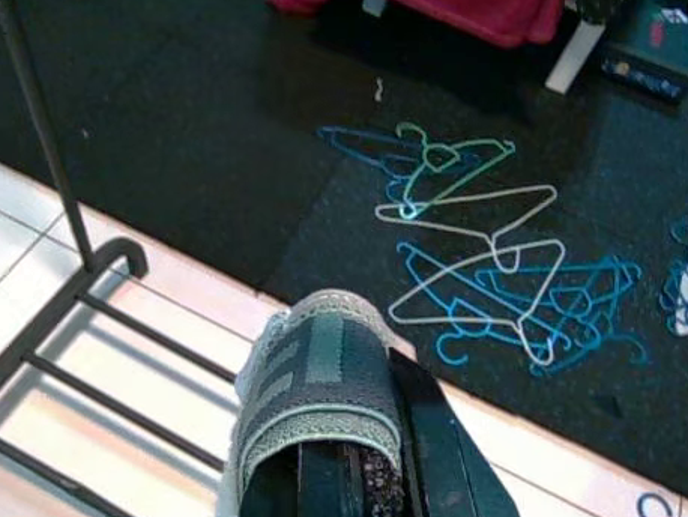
The distance from the camera to the surface at (577, 92) is 1.39 m.
Checking the surface at (172, 41) against the surface at (259, 203), the farther from the camera turns out to be the surface at (172, 41).
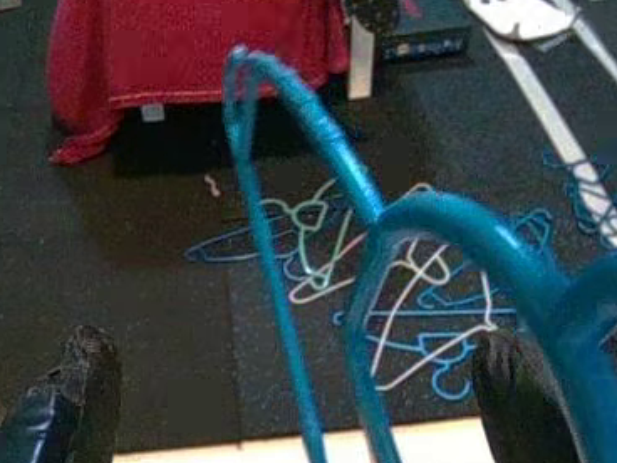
The distance from the camera to the surface at (232, 383) is 1.00 m.
Checking the surface at (599, 72) against the surface at (604, 188), the farther from the camera turns out to be the surface at (599, 72).
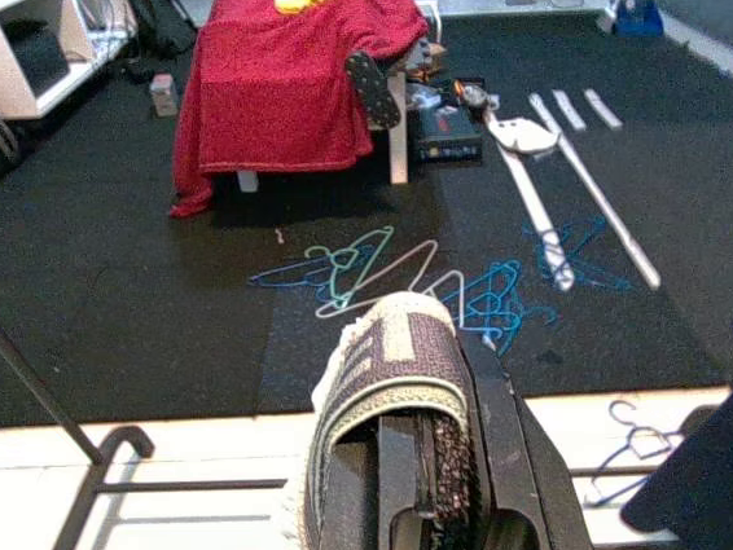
The distance from the camera to the surface at (328, 529) is 0.06 m.
Checking the surface at (306, 7) against the surface at (358, 78), the farther from the camera turns out to be the surface at (306, 7).
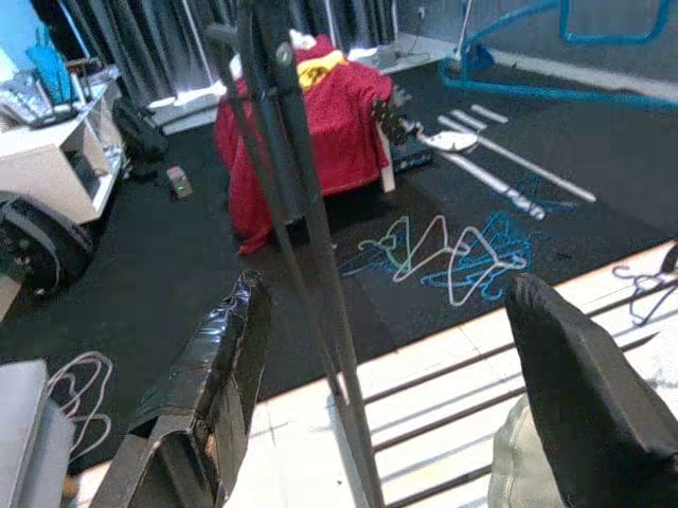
The distance from the camera to the surface at (165, 436) is 0.06 m.
Checking the surface at (157, 433) against the surface at (578, 252), the farther from the camera turns out to be the surface at (578, 252).
